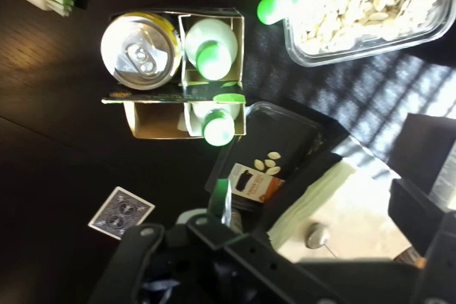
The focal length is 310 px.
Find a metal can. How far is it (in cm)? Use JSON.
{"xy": [142, 49], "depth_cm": 23.0}
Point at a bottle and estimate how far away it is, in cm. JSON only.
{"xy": [216, 53], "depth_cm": 22.8}
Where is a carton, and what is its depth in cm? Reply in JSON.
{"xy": [160, 117], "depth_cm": 30.7}
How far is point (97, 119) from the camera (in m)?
0.415
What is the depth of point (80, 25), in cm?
35.9
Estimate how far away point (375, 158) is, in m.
0.450
